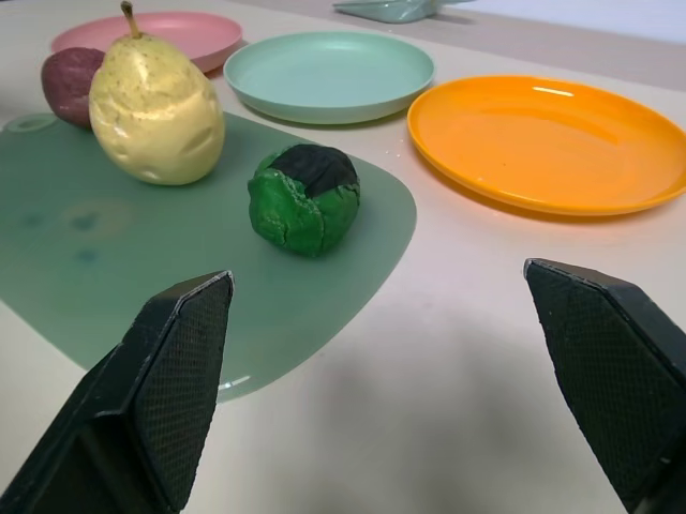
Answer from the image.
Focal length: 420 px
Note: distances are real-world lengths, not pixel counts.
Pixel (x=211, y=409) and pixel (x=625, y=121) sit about 37.4 centimetres from each other.
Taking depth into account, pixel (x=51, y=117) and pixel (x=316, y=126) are 21.8 centimetres apart.
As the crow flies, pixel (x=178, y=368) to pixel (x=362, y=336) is 12.5 centimetres.
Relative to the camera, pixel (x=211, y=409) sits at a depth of 8.4 centimetres.
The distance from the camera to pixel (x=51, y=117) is 34.4 centimetres.
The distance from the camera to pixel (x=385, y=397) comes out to 16.5 centimetres.
